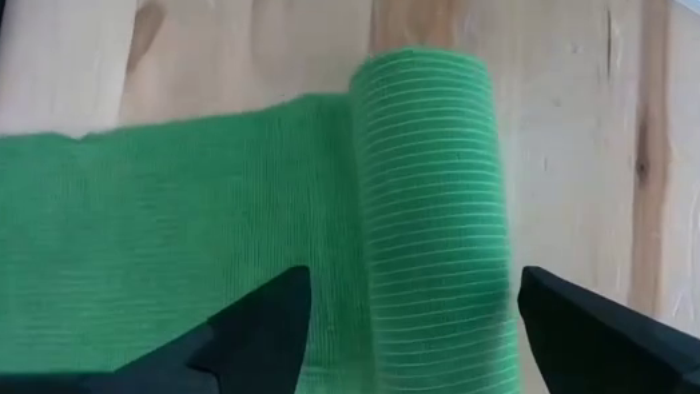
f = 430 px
Operator: please estimate depth for the spot at (251, 180)
Give it in inches. Answer in JSON.
Robot: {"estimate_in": 5.7}
Operator: What's the depth of the spot at (14, 46) in this frame in inches? Answer in JSON.
Robot: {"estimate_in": 6.6}
Operator: Seen from the camera, which is farther off, the wooden table near (637, 168) or the green bandage roll near (436, 222)? Answer in JSON.
Robot: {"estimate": "wooden table"}
